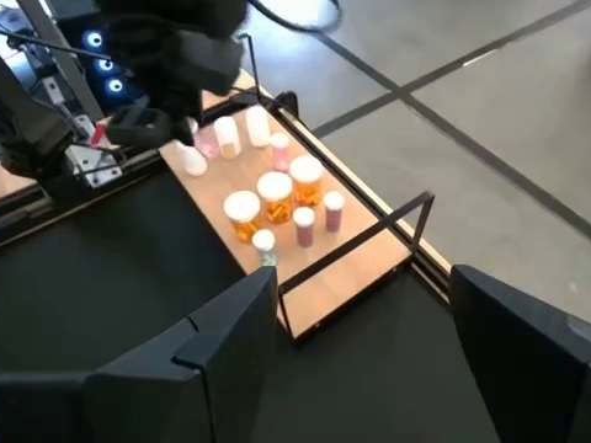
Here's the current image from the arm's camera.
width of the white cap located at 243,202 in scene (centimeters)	4.6
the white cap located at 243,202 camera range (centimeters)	51.6
